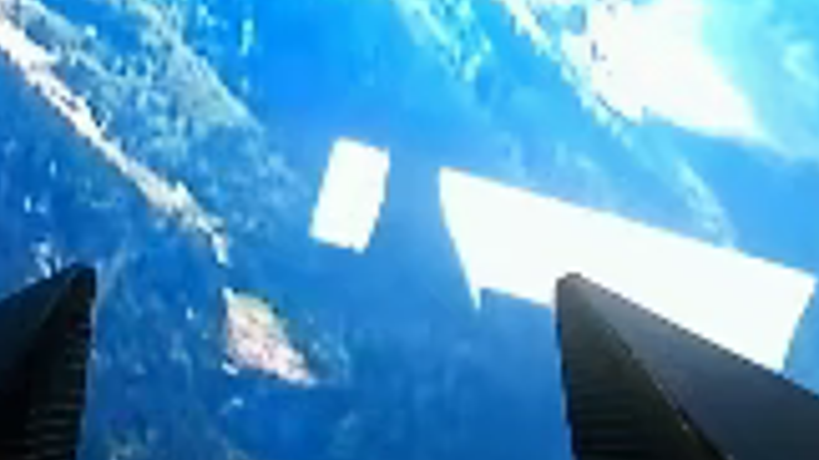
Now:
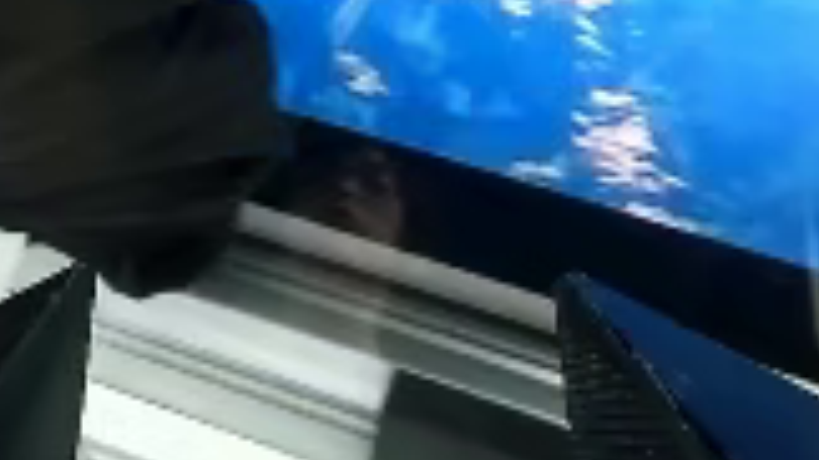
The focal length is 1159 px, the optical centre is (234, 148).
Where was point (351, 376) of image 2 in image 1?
out of view
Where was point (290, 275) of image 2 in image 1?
out of view
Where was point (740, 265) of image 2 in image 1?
out of view
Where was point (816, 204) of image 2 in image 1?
out of view
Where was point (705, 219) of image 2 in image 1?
out of view
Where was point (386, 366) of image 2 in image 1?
out of view
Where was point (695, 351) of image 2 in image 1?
on the gripper
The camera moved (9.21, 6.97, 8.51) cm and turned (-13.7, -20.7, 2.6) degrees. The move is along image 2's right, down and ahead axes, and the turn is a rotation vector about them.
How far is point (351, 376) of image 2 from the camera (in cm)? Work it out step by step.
In image 1: out of view, so can't triangulate
Depth by eye: about 43.8 cm
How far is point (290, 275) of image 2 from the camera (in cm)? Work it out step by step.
In image 1: out of view, so can't triangulate
Depth by eye: about 42.0 cm
